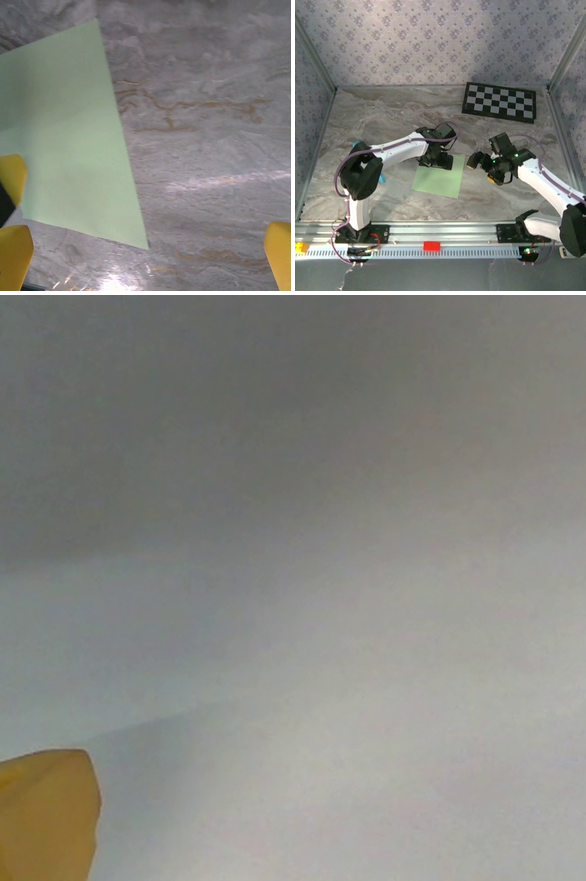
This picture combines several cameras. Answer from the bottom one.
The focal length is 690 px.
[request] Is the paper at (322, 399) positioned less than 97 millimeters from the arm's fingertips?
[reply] yes
